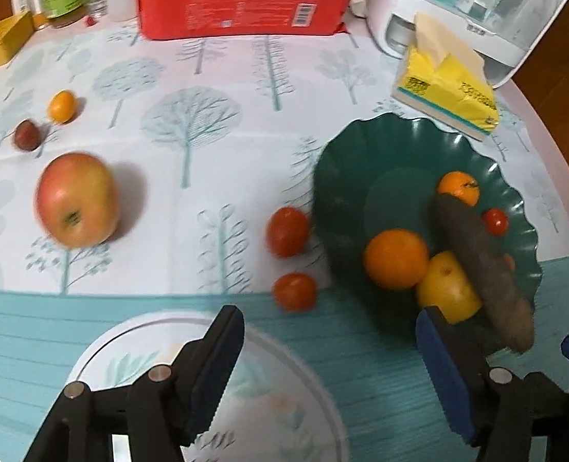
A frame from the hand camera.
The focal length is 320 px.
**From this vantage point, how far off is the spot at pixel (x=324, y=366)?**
Approximately 204 millimeters.

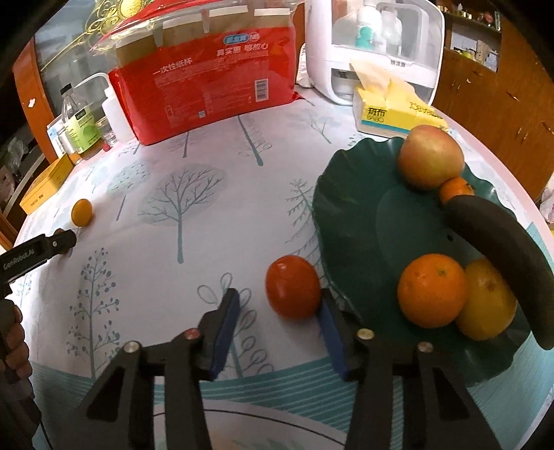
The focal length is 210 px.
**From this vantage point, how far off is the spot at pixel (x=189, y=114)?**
Approximately 262 millimeters.

